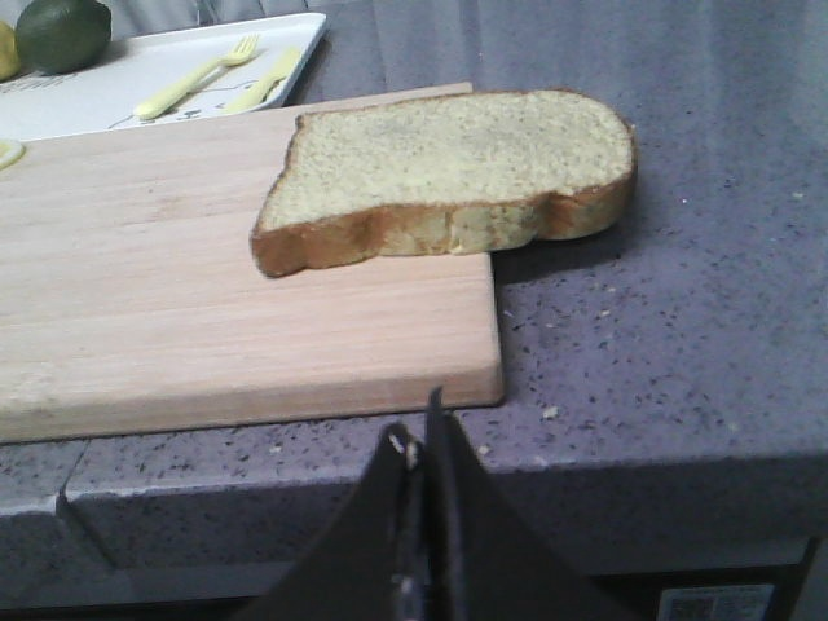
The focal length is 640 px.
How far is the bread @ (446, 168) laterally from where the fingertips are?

right 1.0 cm

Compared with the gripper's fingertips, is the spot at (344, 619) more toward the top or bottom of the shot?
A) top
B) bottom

B

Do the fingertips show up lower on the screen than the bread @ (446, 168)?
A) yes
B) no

A

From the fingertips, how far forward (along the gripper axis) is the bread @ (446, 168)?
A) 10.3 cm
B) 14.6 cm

B

